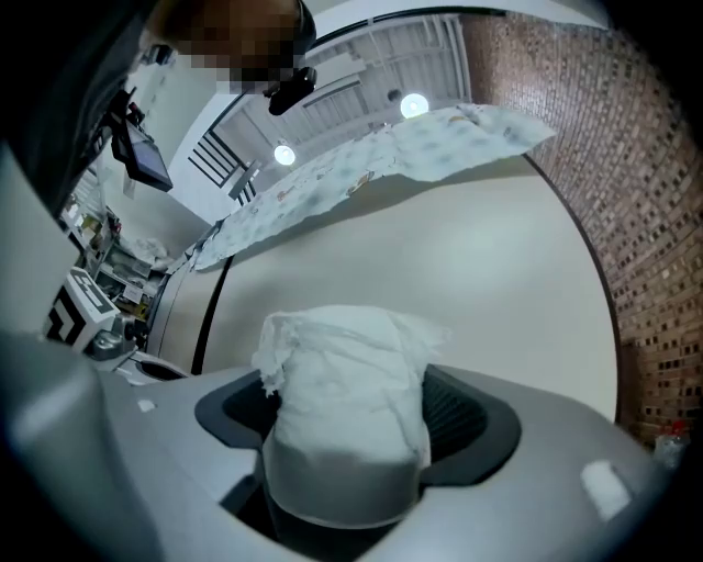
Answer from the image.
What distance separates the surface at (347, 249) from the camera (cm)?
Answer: 26 cm
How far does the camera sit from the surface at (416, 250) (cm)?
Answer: 20 cm
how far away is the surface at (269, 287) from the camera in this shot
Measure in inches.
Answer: 13 in
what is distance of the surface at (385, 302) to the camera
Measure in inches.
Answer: 8 in
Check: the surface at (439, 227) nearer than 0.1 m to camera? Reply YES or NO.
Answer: NO
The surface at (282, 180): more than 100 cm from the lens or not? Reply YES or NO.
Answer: NO
